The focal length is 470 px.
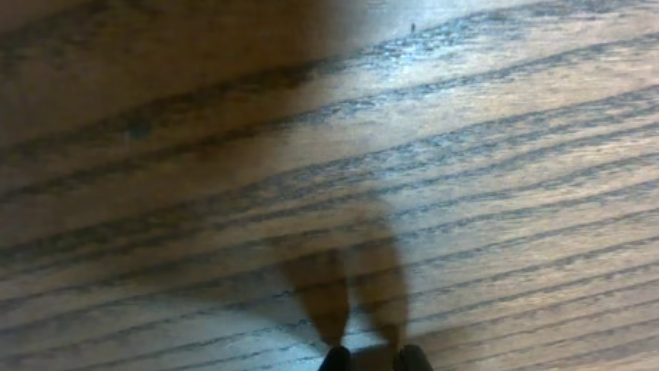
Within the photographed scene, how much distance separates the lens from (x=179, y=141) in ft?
0.24

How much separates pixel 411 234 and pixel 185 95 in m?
0.05

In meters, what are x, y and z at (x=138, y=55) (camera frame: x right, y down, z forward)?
(-0.026, -0.018, 0.068)

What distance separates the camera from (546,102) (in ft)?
0.26

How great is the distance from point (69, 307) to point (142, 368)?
20mm

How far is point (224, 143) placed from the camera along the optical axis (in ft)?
0.25

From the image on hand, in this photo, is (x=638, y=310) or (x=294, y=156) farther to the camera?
(x=638, y=310)

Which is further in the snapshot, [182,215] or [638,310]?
[638,310]

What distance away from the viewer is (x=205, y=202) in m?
0.08

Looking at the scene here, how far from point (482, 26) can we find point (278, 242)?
50 mm

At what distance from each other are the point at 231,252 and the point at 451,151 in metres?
0.04

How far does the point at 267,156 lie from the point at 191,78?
0.053 feet

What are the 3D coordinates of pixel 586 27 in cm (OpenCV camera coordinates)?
(4.2, -2.5, 7.3)

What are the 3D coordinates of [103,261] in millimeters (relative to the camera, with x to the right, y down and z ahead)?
(-38, 13, 82)

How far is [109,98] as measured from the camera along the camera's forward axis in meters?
0.07

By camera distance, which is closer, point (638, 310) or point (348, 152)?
point (348, 152)

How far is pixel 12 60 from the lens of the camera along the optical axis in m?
0.07

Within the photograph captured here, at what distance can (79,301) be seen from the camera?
3.37 inches

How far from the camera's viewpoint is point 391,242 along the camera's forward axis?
8.8 centimetres

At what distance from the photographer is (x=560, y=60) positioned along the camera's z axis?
7.5 cm

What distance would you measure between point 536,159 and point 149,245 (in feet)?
0.23
